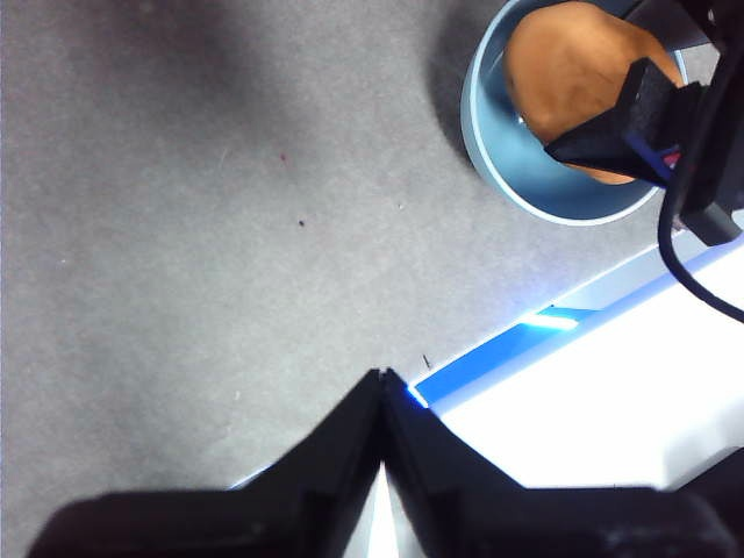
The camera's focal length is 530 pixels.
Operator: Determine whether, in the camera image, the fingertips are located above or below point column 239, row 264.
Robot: In the camera image, the fingertips are below point column 239, row 264.
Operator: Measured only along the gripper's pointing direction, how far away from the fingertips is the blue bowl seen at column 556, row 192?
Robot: Still 0.191 metres.
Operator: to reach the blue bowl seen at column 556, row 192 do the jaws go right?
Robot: Yes.
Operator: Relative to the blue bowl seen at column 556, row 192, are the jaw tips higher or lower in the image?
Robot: In the image, the jaw tips appear lower than the blue bowl seen at column 556, row 192.
